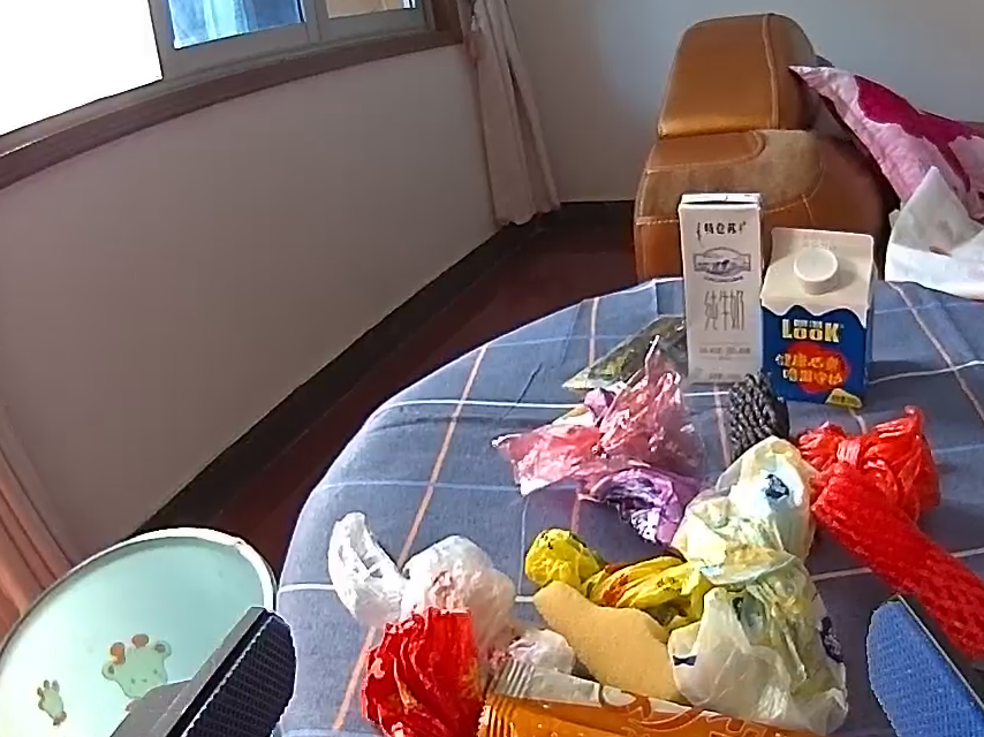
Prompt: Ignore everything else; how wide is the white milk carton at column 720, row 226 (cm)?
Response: Approximately 5.1 cm.

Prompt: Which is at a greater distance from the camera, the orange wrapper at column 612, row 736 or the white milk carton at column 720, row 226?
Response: The white milk carton is deeper.

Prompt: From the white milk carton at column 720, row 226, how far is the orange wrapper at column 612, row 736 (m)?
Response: Around 0.333 m, point to point.

